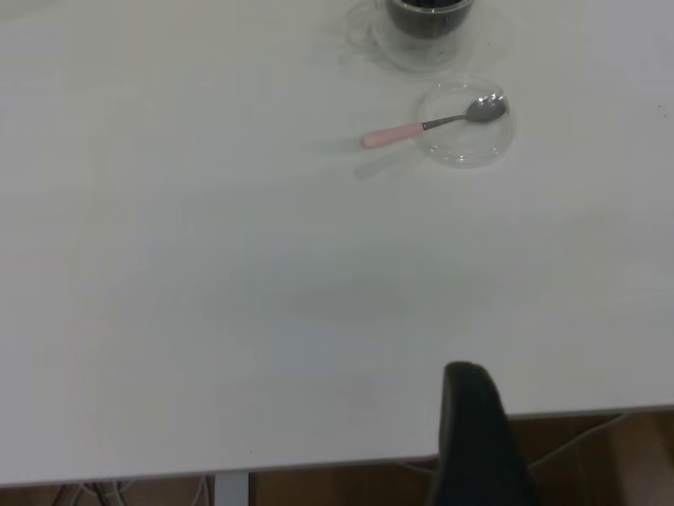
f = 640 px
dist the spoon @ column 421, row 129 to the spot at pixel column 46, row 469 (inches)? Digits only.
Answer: 15.5
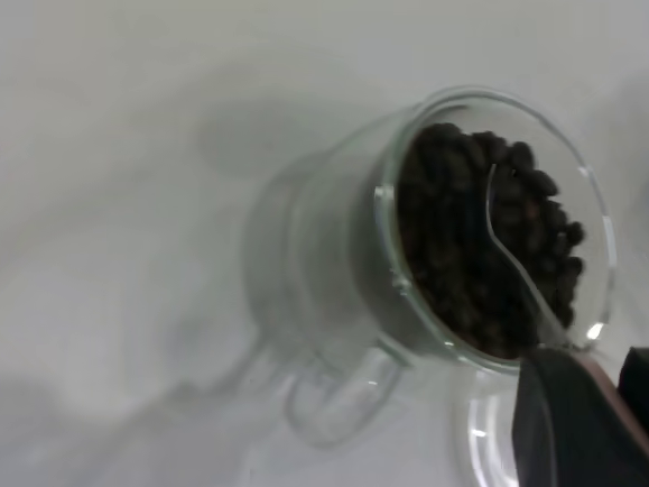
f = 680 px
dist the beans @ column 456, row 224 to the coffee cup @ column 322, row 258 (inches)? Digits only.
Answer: 2.7
